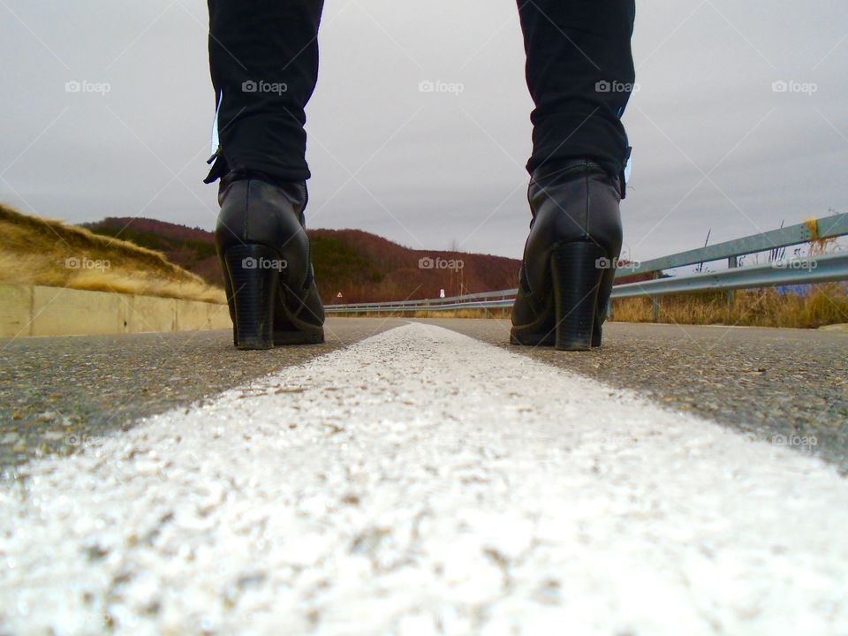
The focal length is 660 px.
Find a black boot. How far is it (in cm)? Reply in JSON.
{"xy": [568, 258], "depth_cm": 57.3}
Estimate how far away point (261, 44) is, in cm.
59.3
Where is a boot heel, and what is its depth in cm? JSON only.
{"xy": [576, 292], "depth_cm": 57.2}
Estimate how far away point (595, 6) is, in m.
0.58
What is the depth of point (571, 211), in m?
0.57
